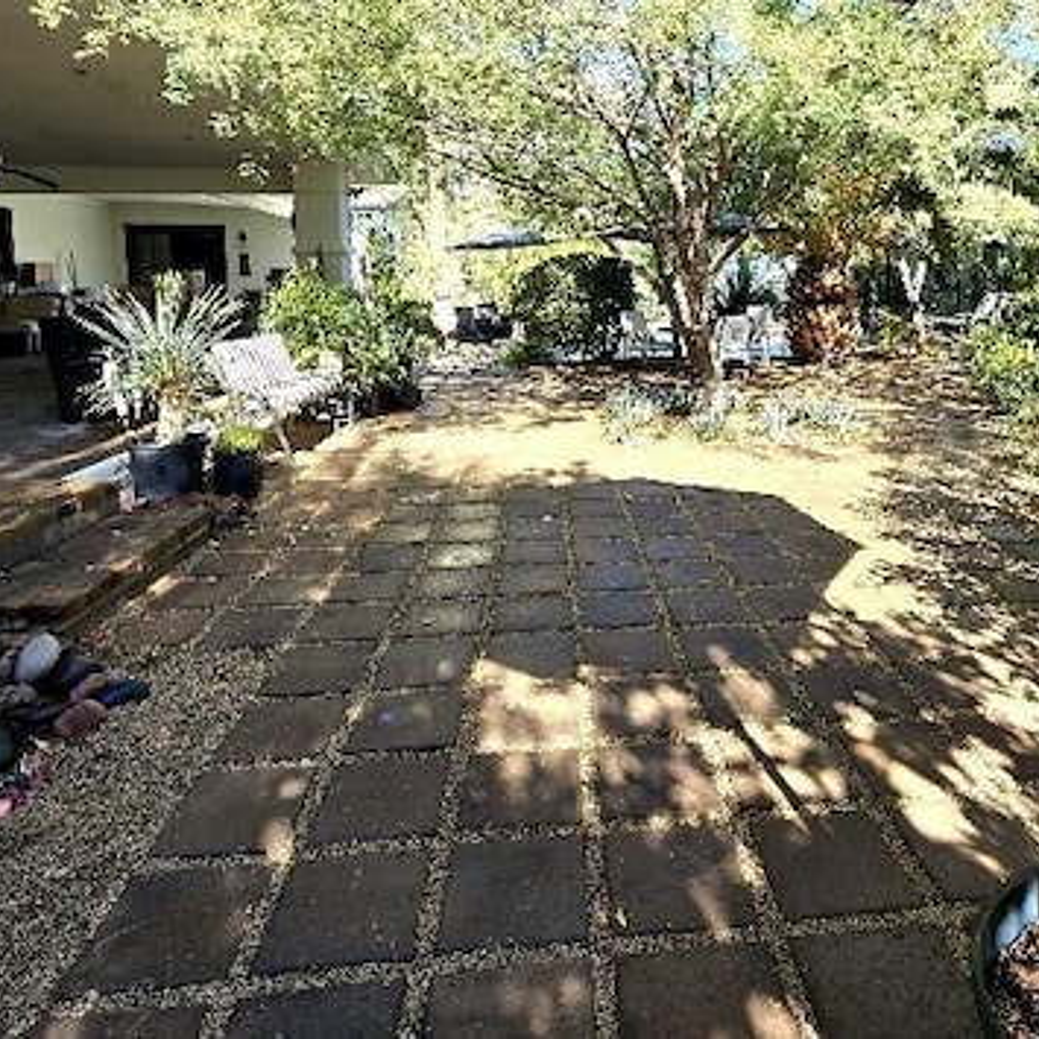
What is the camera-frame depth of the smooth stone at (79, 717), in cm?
277.3
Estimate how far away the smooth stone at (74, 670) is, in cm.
298.6
